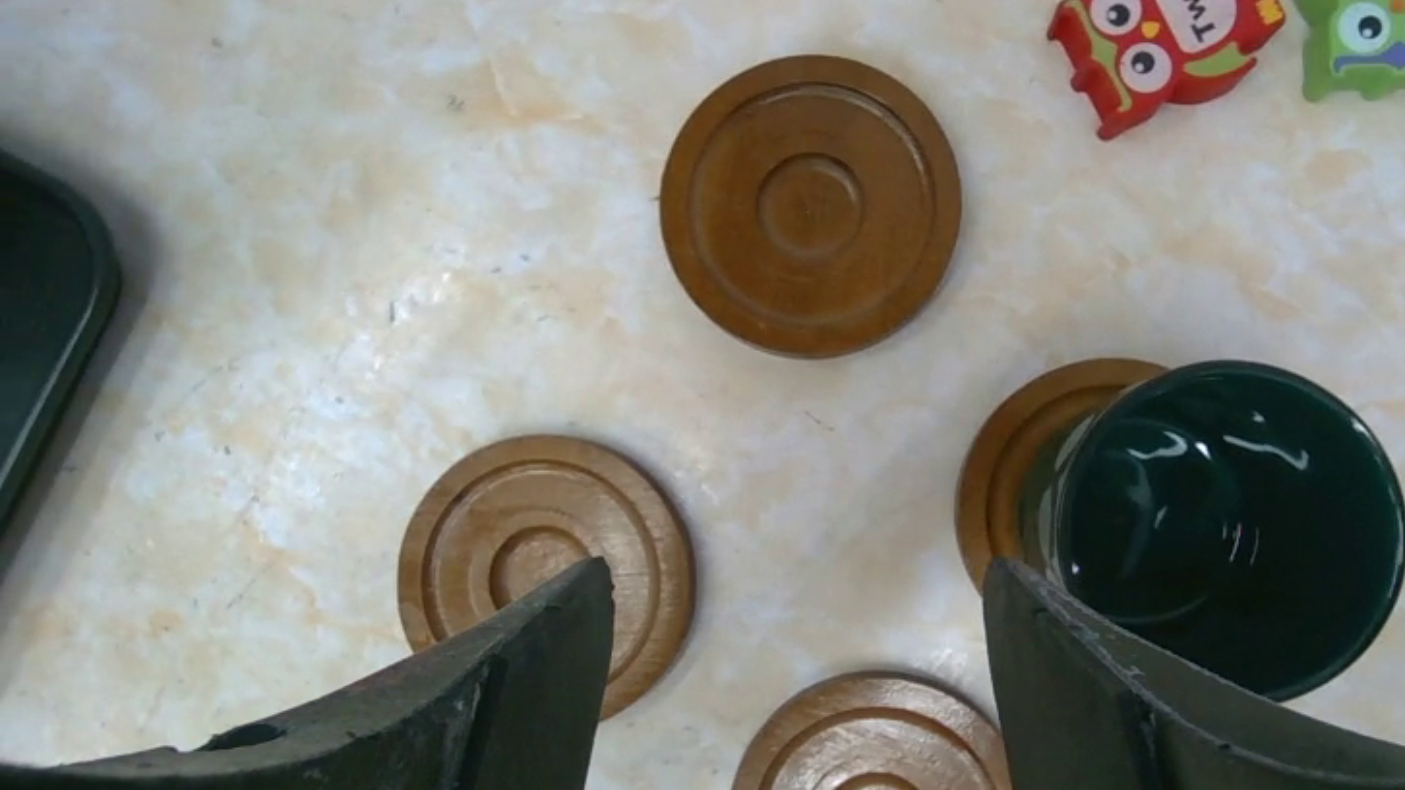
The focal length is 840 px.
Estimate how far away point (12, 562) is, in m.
0.327
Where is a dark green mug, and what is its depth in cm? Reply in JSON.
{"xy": [1210, 504], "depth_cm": 29.4}
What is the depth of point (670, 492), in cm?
31.4
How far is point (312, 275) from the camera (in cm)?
32.2
